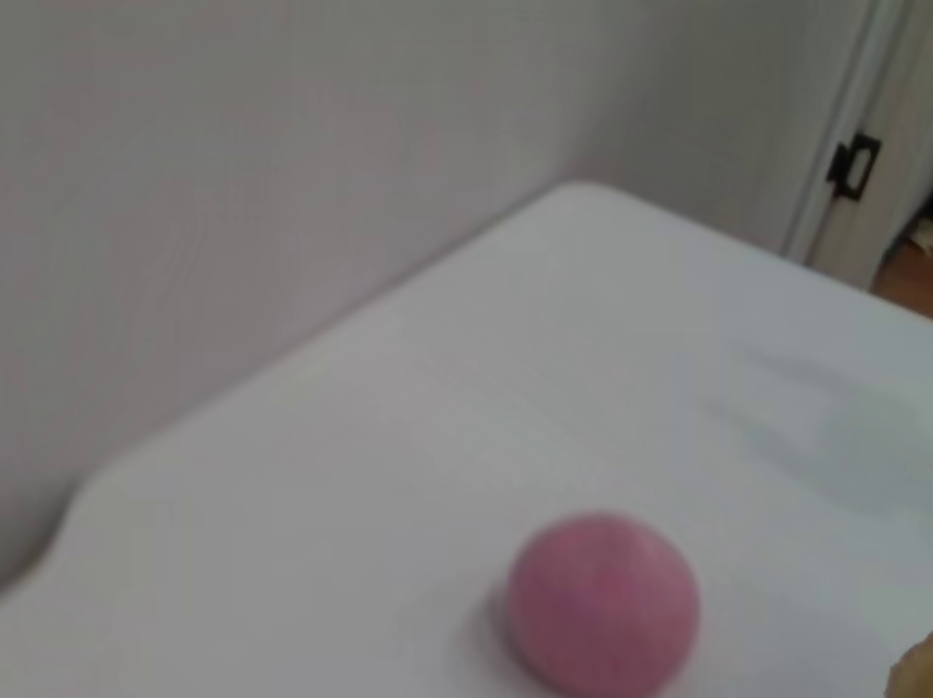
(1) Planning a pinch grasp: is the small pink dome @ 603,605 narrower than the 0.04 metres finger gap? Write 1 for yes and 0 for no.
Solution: 0
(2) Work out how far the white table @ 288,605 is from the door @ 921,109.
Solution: 1.951 metres
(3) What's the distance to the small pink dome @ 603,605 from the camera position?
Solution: 0.355 metres
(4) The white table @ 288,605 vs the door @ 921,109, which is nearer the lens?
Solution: the white table
